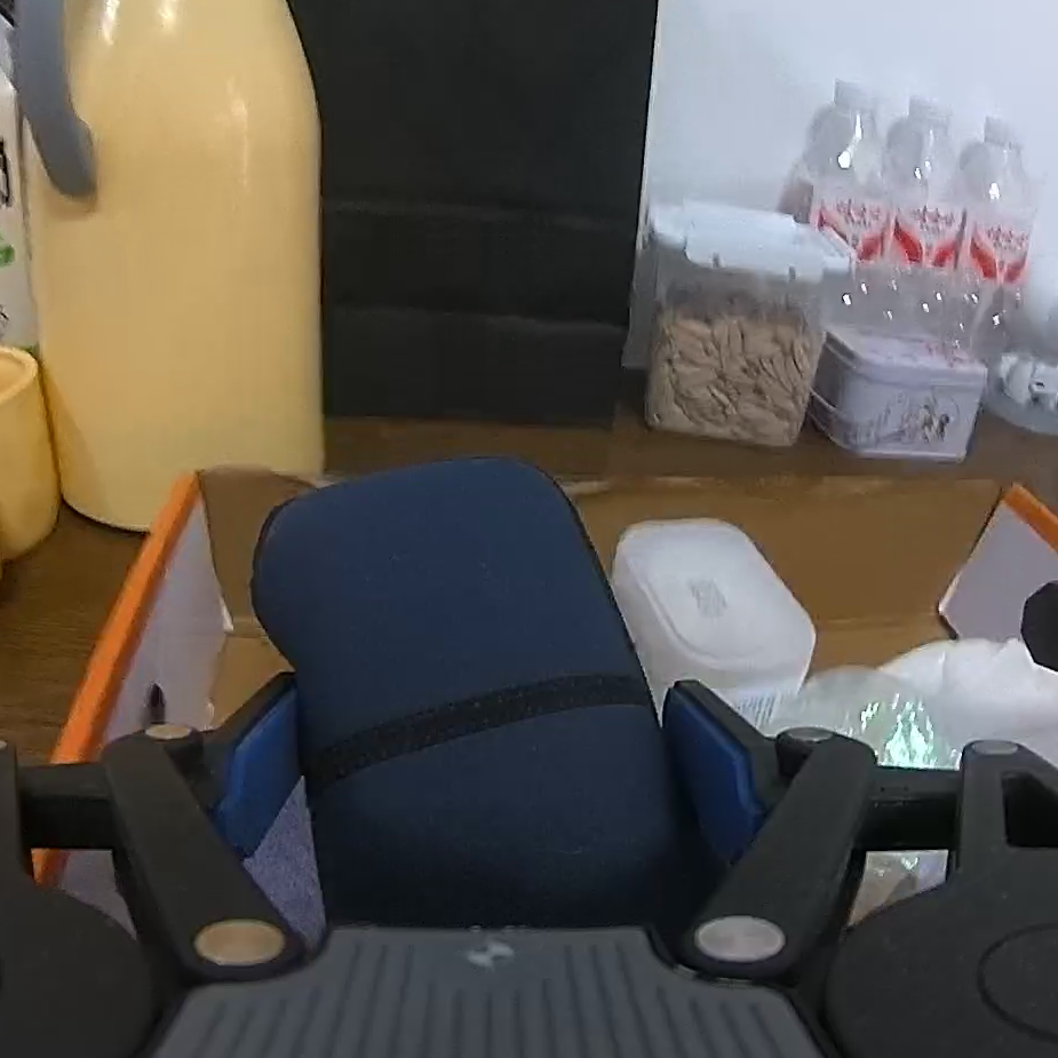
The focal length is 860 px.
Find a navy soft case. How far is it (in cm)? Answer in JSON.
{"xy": [483, 744], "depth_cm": 13.0}
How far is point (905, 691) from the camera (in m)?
0.187
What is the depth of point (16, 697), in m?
0.276
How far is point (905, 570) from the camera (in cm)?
33.8
